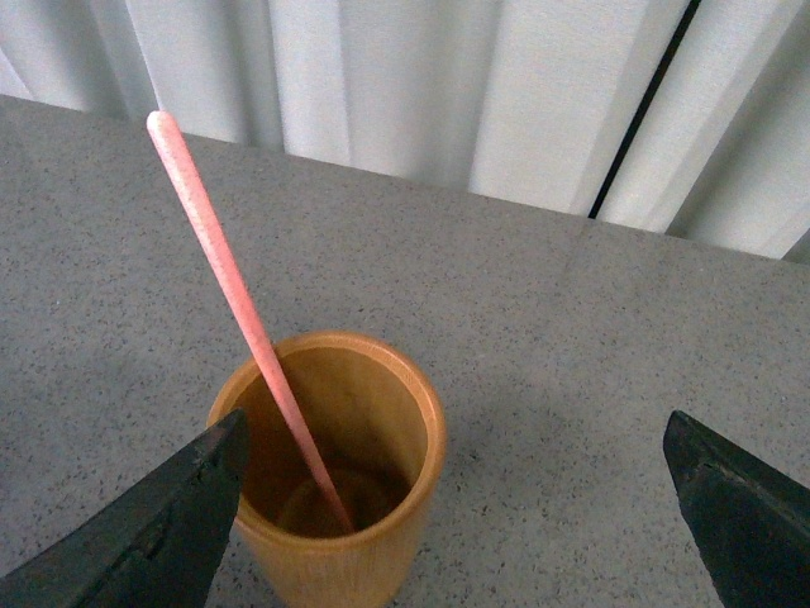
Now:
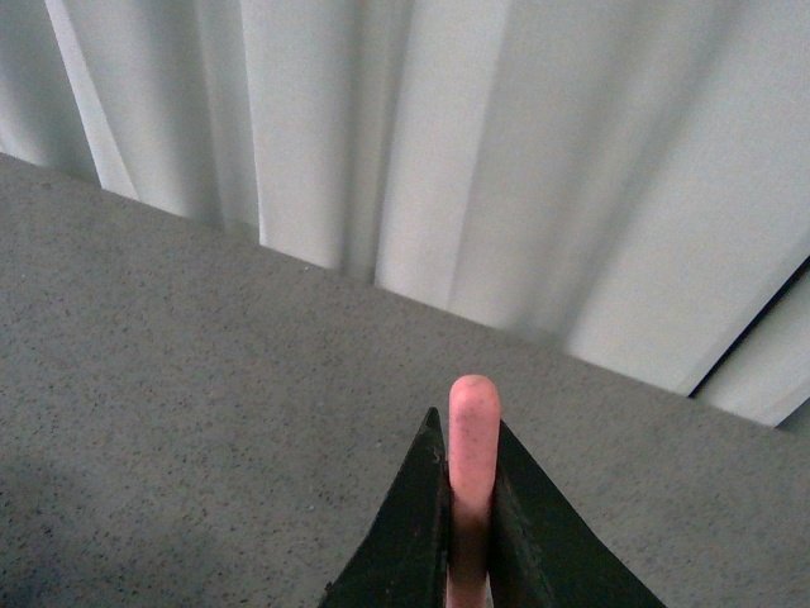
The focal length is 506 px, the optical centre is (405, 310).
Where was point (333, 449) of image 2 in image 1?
hidden
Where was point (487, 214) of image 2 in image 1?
[365, 50]
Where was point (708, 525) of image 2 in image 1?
[591, 308]
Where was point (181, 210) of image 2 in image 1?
[80, 105]
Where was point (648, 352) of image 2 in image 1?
[538, 175]
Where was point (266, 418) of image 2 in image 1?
[177, 266]
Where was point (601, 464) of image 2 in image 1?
[496, 272]
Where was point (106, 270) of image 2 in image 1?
[6, 162]
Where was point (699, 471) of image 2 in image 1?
[586, 270]
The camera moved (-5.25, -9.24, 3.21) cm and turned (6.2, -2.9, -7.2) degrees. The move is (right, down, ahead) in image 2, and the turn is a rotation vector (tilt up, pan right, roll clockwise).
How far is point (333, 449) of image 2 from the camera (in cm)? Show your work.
In image 1: hidden, so can't triangulate
Depth ≈ 36.0 cm
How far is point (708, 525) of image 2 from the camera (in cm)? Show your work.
In image 1: (591, 308)
Lens distortion: small
Without the rotation = (591, 308) rotated by (-6.2, 2.9, 7.2) degrees = (617, 389)
Shift in y = 389 - 525 = -136 px
Pixels from centre = 389 - 310 = 79 px
Depth = (focal length · move down - pixels from centre · move ahead) / shift = (506 · (-9.24) - 79 · 3.21) / (-136) = (-4675.44 - 253.59) / (-136) = -4929.03 / (-136) = 36.2 cm
